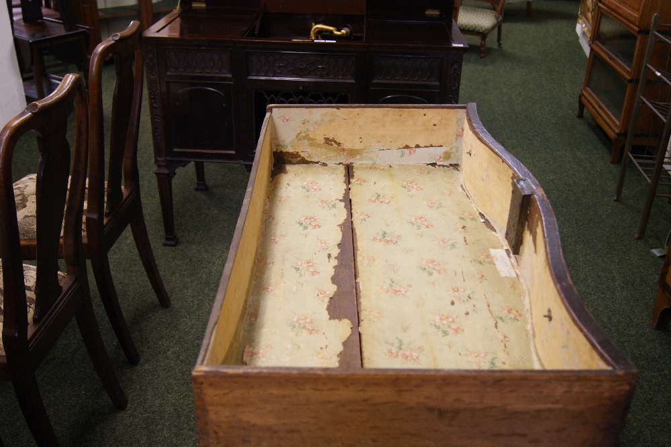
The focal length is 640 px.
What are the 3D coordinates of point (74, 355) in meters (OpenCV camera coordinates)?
(-0.88, 0.44, 2.17)

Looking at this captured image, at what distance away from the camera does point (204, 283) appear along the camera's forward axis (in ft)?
8.30

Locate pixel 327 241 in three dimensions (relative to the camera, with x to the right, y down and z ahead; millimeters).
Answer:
(-22, 46, 1659)

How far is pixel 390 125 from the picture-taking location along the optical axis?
79.4 inches

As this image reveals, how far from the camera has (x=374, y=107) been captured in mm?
1992

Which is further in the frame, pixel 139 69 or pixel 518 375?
pixel 139 69

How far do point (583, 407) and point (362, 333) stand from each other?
0.50 meters

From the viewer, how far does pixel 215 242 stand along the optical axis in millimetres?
2803

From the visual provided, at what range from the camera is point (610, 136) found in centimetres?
351

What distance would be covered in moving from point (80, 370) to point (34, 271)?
447mm

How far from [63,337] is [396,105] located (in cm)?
140

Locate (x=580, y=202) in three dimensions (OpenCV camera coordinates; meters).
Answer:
(1.21, -0.10, 3.17)

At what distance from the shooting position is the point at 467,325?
136cm

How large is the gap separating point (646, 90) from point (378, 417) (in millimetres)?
2939

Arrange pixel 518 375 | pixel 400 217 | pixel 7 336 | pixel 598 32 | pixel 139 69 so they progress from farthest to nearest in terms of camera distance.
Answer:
pixel 598 32 > pixel 139 69 > pixel 400 217 > pixel 7 336 > pixel 518 375

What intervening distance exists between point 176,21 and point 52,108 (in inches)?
53.6

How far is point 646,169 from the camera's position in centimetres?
324

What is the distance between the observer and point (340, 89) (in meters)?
2.55

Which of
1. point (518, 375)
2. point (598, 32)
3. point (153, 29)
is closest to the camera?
point (518, 375)

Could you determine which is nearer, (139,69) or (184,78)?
(139,69)

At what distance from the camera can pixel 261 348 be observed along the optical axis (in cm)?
129

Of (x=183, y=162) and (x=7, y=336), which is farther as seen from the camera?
(x=183, y=162)

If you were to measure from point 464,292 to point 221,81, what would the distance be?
1.50 meters
